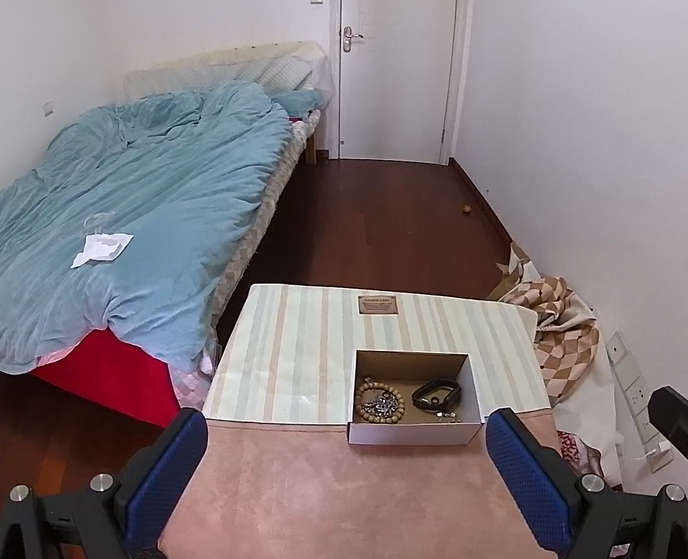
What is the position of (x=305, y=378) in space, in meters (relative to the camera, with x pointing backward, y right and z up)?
(-0.529, -0.063, -0.158)

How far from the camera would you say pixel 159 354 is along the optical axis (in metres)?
0.517

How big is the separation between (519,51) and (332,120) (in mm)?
1452

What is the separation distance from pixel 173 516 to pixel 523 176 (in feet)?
5.761

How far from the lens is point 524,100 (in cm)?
132.0

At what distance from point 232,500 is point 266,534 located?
0.067 m

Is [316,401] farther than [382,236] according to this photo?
No

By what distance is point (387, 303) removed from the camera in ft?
2.187

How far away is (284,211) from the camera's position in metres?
1.884

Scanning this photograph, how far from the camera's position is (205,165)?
89.8 centimetres

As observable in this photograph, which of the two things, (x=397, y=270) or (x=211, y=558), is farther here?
(x=397, y=270)

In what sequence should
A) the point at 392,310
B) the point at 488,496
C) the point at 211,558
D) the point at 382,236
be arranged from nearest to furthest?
the point at 211,558, the point at 488,496, the point at 392,310, the point at 382,236

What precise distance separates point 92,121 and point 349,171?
1.778 m

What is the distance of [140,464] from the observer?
0.223ft

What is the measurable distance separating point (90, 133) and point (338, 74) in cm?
167.1

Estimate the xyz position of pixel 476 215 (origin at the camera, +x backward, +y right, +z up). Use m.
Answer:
(-1.945, 0.800, 0.400)

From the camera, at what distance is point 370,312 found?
2.124 feet

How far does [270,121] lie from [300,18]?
124.2 centimetres

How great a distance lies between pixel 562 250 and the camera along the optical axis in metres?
1.135

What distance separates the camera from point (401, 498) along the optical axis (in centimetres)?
37.9

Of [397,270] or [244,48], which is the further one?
[244,48]

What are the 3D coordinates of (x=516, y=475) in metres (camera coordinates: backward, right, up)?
(-0.078, 0.051, -0.056)

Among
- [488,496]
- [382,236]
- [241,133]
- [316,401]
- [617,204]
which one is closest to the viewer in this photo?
[488,496]
